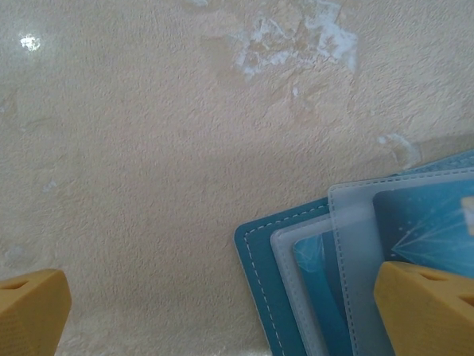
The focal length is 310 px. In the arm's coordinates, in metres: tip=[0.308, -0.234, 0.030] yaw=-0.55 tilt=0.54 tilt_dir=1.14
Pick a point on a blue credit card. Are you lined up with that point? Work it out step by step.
Blue credit card: pixel (421, 220)
Spot straight below the gripper: (221, 267)
Gap right in the picture ~ 0.062 m
Gap up in the picture ~ 0.018 m
Picture right, in the arm's axes = (cos(yaw), sin(yaw)) = (cos(-0.55), sin(-0.55)) = (0.853, -0.523)
Picture up, in the arm's axes = (-sin(yaw), cos(yaw)) = (0.523, 0.853)
Move = gap right * picture right + gap up * picture up = 0.062 * (0.853, -0.523) + 0.018 * (0.523, 0.853) = (0.062, -0.017) m
Target = tip + move = (0.308, -0.234) + (0.062, -0.017) = (0.370, -0.251) m
Distance to move = sqrt(0.062**2 + (-0.017)**2) = 0.064 m
Lined up (within 0.02 m)? 0.064 >= 0.02, so no
